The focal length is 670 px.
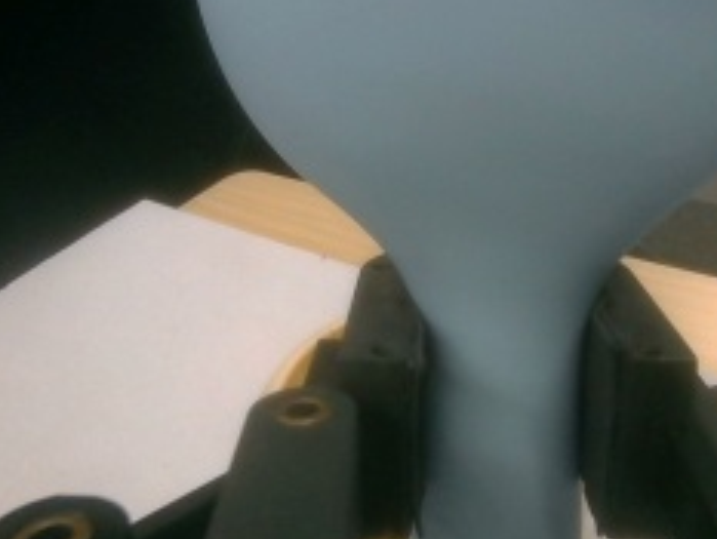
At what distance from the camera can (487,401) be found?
0.085m

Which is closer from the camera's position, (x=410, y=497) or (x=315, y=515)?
(x=315, y=515)

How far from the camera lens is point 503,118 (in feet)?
0.228

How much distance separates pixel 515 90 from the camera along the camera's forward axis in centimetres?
6.8

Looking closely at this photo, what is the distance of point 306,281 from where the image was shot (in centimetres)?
43.4

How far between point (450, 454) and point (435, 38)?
52 millimetres

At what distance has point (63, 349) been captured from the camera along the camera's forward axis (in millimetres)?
432

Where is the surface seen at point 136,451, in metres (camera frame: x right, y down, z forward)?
(-0.110, 0.091, 0.349)

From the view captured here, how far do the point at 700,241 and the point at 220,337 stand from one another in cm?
142.1

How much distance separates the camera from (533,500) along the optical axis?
8.6 cm

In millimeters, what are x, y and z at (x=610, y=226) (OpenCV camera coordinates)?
(30, -5, 77)

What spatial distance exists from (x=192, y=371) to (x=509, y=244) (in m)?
0.334

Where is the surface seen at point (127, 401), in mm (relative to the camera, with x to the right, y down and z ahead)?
(-124, 72, 380)

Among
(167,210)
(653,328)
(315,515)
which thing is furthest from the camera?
(167,210)

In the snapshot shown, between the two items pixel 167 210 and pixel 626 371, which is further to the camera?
pixel 167 210

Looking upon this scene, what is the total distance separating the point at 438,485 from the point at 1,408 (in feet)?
1.242

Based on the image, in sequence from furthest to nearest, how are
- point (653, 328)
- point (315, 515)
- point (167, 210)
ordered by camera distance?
1. point (167, 210)
2. point (653, 328)
3. point (315, 515)

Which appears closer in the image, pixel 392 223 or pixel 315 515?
pixel 315 515

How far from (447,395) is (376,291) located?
0.71 inches

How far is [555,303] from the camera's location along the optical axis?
8.2 cm

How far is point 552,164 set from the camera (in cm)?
7.2

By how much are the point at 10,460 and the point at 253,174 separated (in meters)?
0.328

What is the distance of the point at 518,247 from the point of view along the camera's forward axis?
0.079 metres
